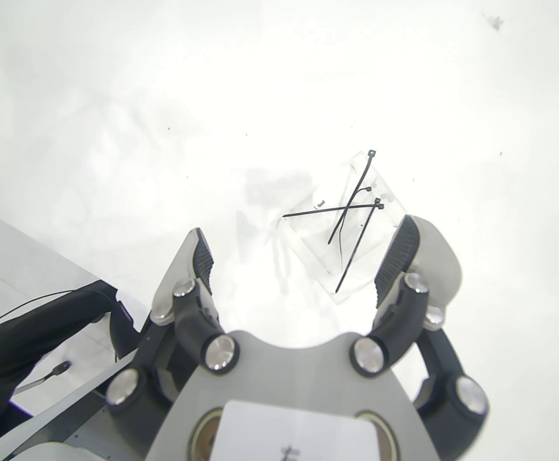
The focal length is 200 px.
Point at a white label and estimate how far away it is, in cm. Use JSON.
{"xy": [253, 431], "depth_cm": 4.2}
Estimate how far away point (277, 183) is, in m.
0.193
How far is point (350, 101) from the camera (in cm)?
17.7
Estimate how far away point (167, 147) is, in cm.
19.6
